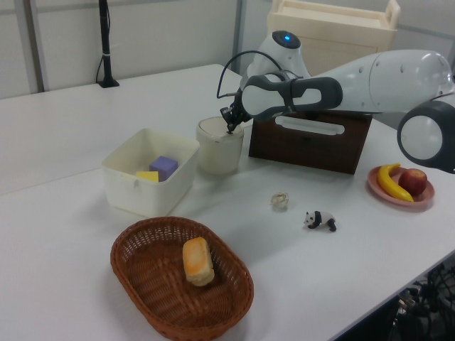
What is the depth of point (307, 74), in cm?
98.2
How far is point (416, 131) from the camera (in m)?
0.650
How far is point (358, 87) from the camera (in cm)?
78.2
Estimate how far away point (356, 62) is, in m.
0.802
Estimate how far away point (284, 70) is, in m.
0.988
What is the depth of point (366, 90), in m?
0.772
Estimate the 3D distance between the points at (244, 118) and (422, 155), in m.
0.618
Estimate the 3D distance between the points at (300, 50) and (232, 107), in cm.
25.7
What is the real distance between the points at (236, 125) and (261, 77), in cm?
31.5
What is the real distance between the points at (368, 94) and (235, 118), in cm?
48.1
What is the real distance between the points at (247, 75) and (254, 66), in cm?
3.9
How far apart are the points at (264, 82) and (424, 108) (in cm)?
35.7
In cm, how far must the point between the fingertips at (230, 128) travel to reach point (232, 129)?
1.1
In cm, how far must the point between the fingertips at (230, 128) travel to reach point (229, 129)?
1.2
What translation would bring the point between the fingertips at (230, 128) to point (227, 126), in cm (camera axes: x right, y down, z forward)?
-0.8, -0.5, -1.4
